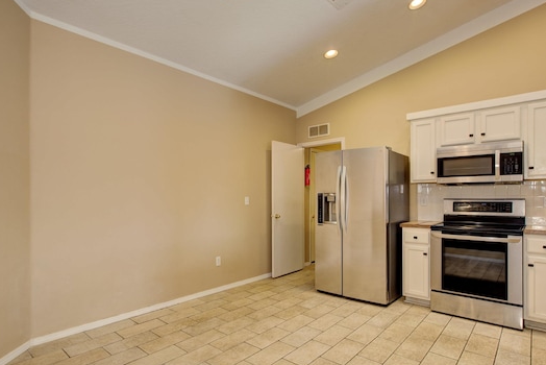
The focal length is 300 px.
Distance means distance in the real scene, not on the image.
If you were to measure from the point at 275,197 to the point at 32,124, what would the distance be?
297 cm

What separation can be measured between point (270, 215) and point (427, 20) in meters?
3.19

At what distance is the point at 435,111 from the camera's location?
3.57 metres

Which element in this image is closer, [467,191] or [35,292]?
[35,292]

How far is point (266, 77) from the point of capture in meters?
4.18

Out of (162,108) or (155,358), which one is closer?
(155,358)

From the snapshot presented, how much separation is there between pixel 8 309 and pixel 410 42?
493cm

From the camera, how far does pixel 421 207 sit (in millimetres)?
3915

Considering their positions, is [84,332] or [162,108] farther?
[162,108]

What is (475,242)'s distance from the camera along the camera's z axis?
2.99m

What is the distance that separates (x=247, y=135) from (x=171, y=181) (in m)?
1.43

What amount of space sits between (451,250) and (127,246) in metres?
3.37

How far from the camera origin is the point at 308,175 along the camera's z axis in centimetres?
555

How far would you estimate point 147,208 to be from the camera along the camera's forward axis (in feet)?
10.7

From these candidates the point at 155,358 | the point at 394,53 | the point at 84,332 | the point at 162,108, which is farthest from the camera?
the point at 394,53

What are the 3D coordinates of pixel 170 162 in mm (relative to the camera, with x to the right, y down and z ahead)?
(-1187, -229, 3491)

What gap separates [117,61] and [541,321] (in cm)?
476

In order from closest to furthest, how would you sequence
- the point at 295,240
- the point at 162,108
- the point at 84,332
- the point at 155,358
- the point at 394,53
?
1. the point at 155,358
2. the point at 84,332
3. the point at 162,108
4. the point at 394,53
5. the point at 295,240

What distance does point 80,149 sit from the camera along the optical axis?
112 inches

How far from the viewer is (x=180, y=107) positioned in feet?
12.0

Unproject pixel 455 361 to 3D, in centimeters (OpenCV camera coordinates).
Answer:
(140, 137, 225)

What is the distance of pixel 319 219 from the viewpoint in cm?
396

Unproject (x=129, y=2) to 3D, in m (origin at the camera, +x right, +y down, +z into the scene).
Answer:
(-1.21, -1.51, 2.62)
